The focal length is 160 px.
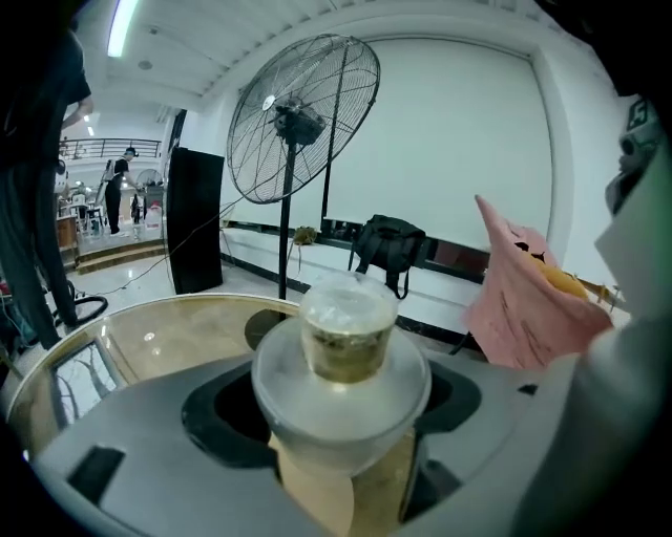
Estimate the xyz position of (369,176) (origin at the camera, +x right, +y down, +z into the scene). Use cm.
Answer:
(25.7, -71.2, 112.9)

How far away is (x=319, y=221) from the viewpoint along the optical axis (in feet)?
4.730

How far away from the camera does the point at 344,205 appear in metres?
1.273

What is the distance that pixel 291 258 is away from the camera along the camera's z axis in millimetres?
1336

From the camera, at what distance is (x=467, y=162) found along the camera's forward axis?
0.787 metres

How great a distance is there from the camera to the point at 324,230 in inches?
58.80

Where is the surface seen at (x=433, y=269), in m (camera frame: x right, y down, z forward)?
(0.771, 0.014, 1.147)

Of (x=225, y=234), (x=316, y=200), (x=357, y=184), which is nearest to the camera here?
(x=357, y=184)

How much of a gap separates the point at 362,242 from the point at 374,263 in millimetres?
163

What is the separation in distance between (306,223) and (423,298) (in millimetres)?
1210

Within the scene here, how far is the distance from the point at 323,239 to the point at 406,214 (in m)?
0.790

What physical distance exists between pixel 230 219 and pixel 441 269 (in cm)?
264.4

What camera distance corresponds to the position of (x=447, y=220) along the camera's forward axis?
954 mm

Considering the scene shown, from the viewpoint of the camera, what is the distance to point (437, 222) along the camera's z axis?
3.250ft

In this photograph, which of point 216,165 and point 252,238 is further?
point 252,238

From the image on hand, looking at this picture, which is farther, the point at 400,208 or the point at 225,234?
the point at 225,234

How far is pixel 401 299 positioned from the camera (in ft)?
3.325

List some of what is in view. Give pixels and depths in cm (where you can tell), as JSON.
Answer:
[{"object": "black bag", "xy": [389, 248], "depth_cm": 94.8}, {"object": "standing fan", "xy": [298, 115]}, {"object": "table", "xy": [158, 335]}, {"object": "small container", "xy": [347, 346]}, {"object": "black speaker", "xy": [194, 215], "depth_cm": 92.2}]
